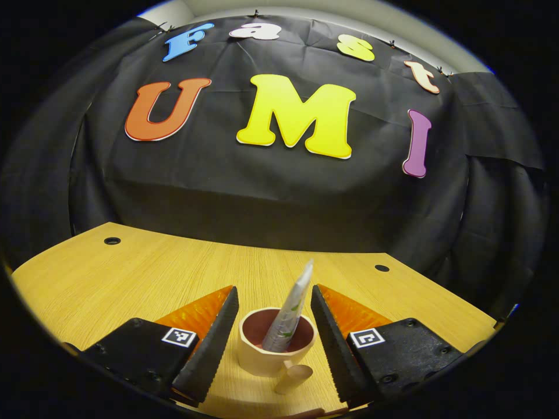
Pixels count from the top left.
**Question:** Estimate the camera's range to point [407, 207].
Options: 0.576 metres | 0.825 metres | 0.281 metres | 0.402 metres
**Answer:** 0.576 metres

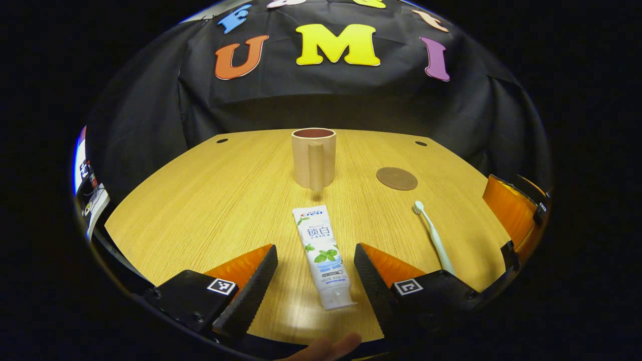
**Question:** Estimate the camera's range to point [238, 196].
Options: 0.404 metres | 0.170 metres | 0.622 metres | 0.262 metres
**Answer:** 0.262 metres

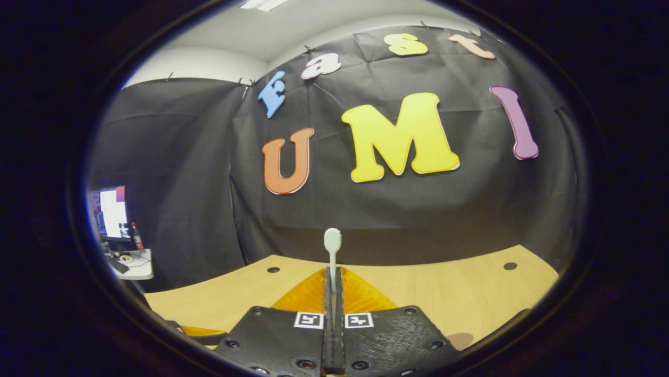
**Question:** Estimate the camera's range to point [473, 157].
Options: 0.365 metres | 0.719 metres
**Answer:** 0.365 metres

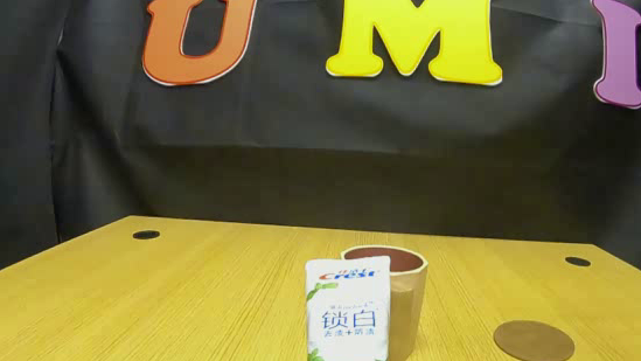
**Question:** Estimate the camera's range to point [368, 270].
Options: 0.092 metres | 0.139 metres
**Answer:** 0.139 metres

